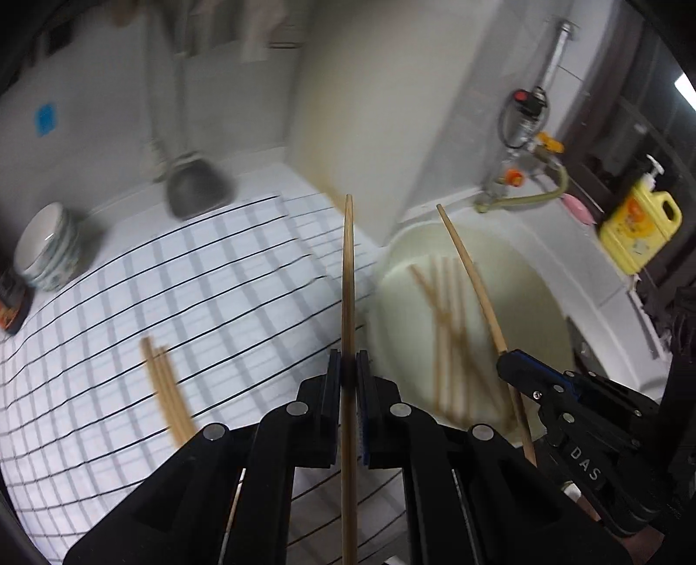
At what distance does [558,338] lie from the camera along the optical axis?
0.283m

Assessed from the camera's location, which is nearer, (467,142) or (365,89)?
(365,89)

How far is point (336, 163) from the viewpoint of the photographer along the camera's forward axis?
374mm

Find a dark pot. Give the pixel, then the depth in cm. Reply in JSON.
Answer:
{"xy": [196, 187], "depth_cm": 30.5}

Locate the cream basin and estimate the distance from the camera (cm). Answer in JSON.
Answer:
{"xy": [534, 299], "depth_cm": 33.3}

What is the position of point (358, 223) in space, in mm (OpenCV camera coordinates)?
(16, -103, 400)

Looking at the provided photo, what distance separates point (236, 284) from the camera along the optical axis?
0.991ft

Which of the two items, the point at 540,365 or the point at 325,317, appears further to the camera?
the point at 325,317

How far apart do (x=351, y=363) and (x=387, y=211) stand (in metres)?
0.271

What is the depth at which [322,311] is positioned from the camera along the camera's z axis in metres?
0.305

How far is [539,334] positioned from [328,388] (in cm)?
37.3

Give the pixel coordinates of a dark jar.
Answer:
[10, 305]

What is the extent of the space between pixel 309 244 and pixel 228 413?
241 mm

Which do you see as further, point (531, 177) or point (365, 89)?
point (531, 177)

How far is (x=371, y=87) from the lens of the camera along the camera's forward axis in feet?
0.863

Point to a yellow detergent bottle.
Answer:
[639,221]

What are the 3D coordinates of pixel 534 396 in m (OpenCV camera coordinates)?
(0.106, 0.060, 0.116)

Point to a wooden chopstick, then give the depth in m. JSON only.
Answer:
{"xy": [348, 279], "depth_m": 0.164}

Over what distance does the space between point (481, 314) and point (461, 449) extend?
0.985 ft

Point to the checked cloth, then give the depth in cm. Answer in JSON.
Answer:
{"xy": [174, 282], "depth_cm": 28.2}

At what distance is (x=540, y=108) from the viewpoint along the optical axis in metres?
0.291

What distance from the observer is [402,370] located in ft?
0.851

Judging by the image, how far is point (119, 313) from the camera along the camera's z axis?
0.240 meters
